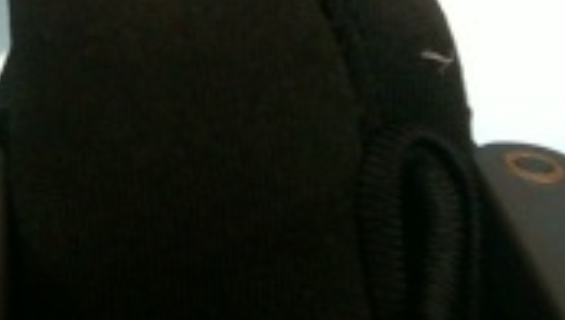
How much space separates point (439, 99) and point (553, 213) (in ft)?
0.05

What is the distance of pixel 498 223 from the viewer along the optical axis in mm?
77

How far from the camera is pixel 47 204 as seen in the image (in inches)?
2.65

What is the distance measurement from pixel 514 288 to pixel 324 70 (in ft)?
0.09

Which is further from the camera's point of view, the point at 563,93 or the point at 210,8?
the point at 563,93

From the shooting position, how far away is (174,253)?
0.07 metres

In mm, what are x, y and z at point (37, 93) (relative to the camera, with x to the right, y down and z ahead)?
(-24, -6, 67)

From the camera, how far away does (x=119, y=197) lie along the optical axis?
2.62 inches

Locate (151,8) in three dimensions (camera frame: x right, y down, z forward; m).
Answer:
(-0.012, -0.014, 0.065)

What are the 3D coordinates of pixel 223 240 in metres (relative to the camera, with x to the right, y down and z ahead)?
(-0.006, 0.007, 0.068)

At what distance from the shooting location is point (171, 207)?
0.220 ft

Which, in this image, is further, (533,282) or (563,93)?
(563,93)

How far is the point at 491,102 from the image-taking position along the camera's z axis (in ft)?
0.51

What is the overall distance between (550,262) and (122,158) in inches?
1.57

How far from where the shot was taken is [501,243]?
7.5 cm

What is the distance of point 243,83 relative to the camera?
0.07 meters

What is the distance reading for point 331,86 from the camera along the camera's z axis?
7.1cm

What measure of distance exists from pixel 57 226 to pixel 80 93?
13 millimetres

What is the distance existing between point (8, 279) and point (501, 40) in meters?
0.12

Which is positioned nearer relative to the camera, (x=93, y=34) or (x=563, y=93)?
(x=93, y=34)

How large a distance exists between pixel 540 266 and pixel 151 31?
0.04 meters
